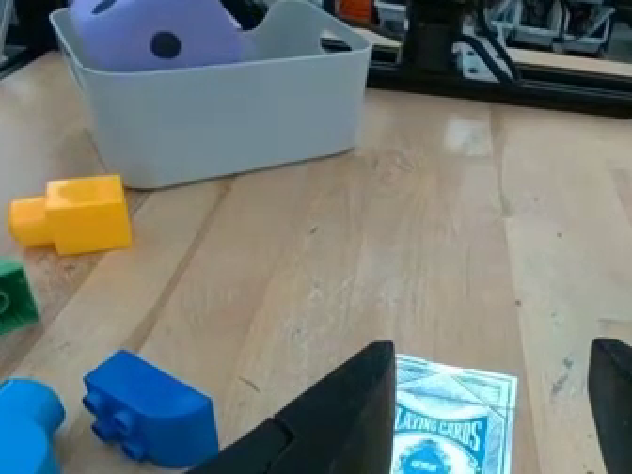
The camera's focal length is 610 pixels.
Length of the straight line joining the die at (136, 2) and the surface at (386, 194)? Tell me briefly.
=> ~194 millimetres
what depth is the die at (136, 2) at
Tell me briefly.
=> It's roughly 398 millimetres from the lens.
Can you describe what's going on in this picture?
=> A gripper's dark fingers reach over a wooden tabletop, with a pack of playing cards between them. Several colourful toy blocks lie on the left, and a pale grey bin holding a purple object with dark spots sits behind them. Dark metal framing and cables are visible at the back.
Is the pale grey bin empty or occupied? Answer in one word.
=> Occupied
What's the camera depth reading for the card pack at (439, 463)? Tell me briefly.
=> That's 226 millimetres.
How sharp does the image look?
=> It is somewhat soft and low in resolution, though the main objects are still easy to recognise.
